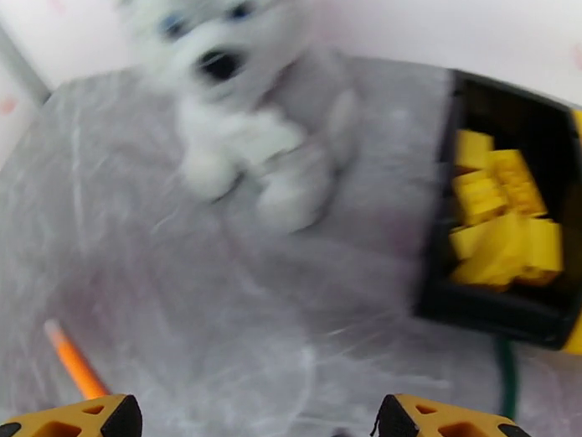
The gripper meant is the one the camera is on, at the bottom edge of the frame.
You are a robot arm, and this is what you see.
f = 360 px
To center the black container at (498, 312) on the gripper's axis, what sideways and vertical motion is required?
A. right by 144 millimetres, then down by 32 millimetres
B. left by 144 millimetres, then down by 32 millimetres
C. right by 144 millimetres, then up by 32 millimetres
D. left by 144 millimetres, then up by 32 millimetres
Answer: A.
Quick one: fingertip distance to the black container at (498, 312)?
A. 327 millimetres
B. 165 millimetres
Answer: B.
